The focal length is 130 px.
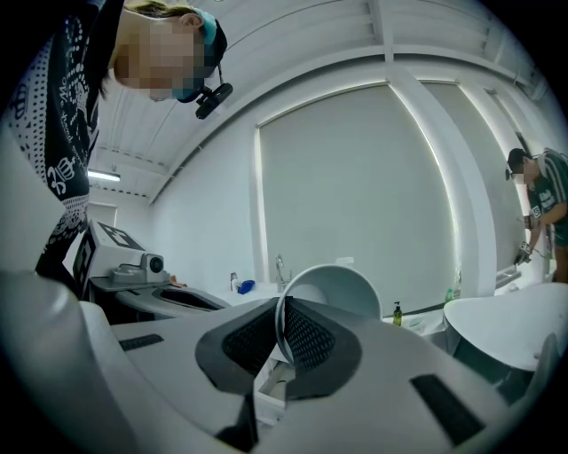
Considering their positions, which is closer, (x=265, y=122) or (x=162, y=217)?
(x=265, y=122)

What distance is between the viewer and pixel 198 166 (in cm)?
171.3

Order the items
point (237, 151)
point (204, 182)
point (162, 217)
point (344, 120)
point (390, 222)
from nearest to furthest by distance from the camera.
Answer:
point (390, 222) < point (344, 120) < point (237, 151) < point (204, 182) < point (162, 217)

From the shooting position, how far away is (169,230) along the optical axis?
203.1cm

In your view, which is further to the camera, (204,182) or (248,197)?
(204,182)

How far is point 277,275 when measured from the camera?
0.855 meters

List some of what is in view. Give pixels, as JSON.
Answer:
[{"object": "white tub", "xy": [510, 324]}]

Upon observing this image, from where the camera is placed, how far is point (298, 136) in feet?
3.821

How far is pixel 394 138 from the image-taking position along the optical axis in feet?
2.533

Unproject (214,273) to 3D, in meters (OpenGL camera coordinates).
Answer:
(-0.731, -0.447, -1.282)

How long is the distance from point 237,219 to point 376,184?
118.7 cm

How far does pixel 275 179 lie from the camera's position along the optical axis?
1.238 metres

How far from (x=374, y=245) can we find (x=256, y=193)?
1.081 metres

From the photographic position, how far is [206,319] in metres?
0.063

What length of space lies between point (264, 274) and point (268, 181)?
35.06 inches

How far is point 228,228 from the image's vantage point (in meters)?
1.221

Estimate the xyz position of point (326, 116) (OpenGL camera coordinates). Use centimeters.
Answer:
(42.0, 113.6, -104.5)

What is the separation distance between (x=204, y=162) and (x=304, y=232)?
5.687 feet
